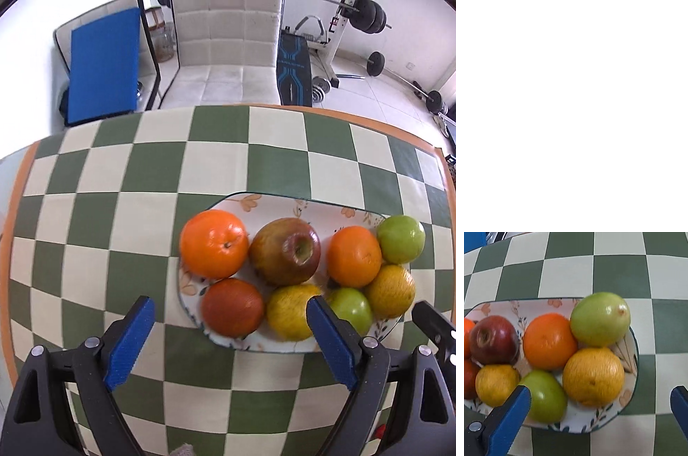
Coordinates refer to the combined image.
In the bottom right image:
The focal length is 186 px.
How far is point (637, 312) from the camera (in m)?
0.238
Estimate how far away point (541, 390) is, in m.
0.172
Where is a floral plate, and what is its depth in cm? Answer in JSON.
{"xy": [492, 309], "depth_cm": 23.4}
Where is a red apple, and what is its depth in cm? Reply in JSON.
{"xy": [492, 339], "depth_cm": 18.2}
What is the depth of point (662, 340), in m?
0.227
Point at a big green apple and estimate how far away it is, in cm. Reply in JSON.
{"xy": [599, 318], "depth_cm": 16.7}
